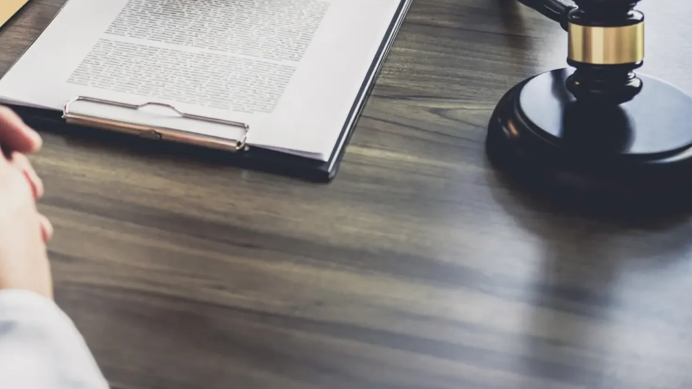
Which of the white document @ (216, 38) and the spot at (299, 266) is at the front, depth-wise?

It looks like the spot at (299, 266) is nearer.

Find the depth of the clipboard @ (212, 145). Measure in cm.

Maybe 95.6 cm.

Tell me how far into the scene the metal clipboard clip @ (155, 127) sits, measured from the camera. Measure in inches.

38.0 in.

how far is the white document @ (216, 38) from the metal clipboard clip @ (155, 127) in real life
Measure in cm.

Approximately 10.4 cm.

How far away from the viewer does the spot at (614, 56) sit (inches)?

I'd estimate 37.1 in.

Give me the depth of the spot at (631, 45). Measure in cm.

That's 94.3 cm.

